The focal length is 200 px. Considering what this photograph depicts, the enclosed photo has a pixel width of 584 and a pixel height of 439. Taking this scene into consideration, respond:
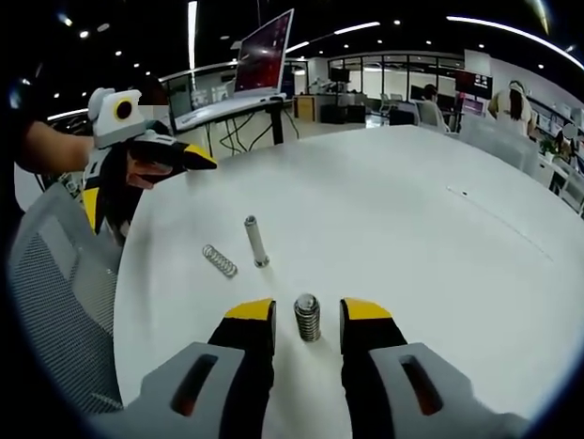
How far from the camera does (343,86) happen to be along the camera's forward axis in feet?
14.607

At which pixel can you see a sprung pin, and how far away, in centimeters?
(307, 318), 11.3 centimeters

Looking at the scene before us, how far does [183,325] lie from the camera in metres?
0.150

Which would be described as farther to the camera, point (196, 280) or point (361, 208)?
point (361, 208)

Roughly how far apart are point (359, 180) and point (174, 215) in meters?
0.339

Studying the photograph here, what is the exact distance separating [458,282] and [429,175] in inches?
11.25

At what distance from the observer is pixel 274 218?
0.274 metres

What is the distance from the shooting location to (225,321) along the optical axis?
0.254 ft

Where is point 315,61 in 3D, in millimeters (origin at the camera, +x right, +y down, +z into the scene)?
(681, -4897, 4740)

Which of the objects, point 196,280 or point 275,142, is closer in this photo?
point 196,280

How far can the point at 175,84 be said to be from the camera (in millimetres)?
3947

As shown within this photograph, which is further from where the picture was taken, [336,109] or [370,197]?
[336,109]

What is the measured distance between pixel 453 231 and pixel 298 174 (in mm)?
296

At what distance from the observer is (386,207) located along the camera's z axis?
0.888 ft

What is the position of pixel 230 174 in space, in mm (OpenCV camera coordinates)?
(-138, -100, 423)

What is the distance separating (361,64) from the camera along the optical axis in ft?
14.814

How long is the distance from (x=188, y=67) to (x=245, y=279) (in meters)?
6.301

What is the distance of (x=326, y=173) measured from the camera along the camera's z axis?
37.8cm
